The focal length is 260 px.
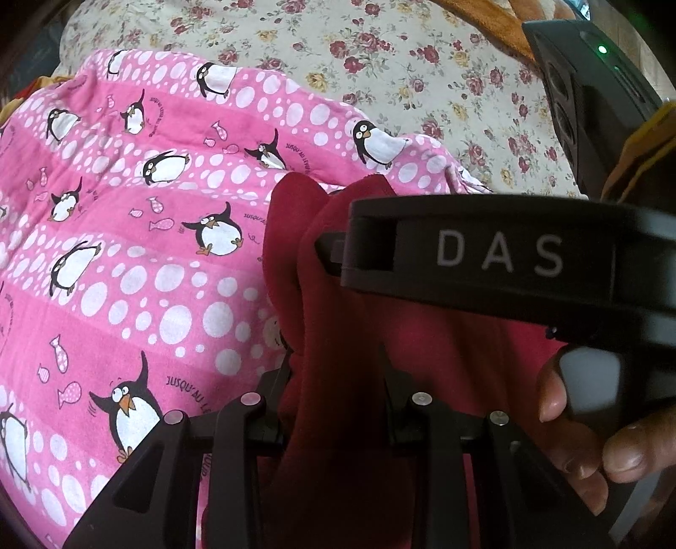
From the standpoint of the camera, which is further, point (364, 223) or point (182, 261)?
point (182, 261)

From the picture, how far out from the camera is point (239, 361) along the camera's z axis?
0.124 meters

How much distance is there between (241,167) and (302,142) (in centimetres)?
6.4

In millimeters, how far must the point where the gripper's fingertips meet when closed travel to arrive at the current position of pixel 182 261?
114

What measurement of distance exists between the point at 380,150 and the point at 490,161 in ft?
0.501

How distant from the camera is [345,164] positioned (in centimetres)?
23.4

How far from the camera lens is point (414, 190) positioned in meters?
0.252

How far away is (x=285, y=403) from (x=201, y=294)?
0.297ft

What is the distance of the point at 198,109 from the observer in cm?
19.9

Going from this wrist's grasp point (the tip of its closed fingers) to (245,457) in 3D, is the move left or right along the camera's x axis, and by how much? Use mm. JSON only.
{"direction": "left", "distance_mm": 24}

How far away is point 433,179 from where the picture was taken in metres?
0.244

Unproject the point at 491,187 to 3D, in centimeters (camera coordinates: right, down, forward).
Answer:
(18.4, -11.6, 25.9)

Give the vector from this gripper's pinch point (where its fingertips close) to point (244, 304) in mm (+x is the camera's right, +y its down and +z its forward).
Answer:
(-54, -23, 14)

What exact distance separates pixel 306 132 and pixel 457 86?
0.203 m

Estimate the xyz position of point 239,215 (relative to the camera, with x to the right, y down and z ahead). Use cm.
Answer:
(-7.8, -5.4, 19.1)

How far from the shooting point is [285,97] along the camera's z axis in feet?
0.658

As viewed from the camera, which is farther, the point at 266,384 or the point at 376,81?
the point at 376,81

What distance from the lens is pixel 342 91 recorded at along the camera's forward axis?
0.221 meters

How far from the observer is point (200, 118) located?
0.205 m

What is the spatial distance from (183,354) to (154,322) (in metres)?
0.027

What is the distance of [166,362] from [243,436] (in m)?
0.077

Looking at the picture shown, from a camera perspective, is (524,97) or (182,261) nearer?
(182,261)

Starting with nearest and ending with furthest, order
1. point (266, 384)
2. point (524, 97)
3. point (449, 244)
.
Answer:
1. point (449, 244)
2. point (266, 384)
3. point (524, 97)

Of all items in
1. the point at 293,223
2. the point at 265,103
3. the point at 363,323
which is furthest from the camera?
the point at 265,103

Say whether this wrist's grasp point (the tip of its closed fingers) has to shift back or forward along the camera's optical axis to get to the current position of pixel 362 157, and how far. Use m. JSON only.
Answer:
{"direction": "forward", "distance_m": 0.096}

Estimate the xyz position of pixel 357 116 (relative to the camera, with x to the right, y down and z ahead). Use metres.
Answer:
(0.018, -0.155, 0.207)

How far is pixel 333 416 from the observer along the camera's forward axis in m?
0.083
